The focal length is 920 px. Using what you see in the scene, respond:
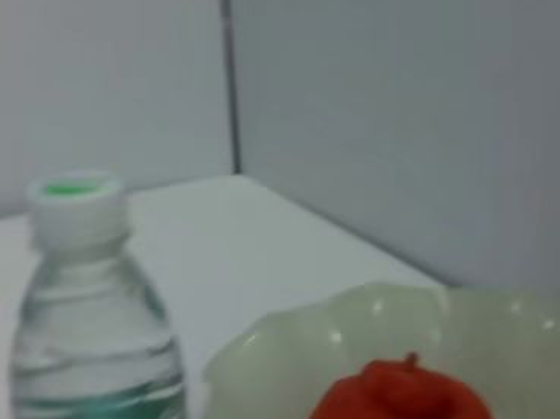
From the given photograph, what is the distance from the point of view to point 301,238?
28.29 inches

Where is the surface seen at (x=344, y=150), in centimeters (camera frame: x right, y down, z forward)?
(5.0, -4.7, 72.0)

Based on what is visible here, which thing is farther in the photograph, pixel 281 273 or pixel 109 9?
pixel 109 9

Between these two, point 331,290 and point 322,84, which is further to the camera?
point 322,84

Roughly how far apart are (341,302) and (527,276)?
0.460ft

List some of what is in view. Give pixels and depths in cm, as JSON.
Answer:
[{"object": "bottle", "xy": [95, 409], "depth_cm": 30.4}]

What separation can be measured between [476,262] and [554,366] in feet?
0.509

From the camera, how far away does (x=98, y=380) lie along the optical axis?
0.993ft

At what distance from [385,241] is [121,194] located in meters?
0.419

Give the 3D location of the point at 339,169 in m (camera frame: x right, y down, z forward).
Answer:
(0.047, -0.031, 0.731)

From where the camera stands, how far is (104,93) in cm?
80.0

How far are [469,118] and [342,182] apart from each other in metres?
0.165

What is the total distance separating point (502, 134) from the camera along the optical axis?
0.565 metres

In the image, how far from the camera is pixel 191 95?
835 mm

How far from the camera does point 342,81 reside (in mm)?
701

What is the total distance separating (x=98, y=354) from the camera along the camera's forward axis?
0.991 feet

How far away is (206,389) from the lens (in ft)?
1.683

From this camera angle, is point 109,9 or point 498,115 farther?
point 109,9
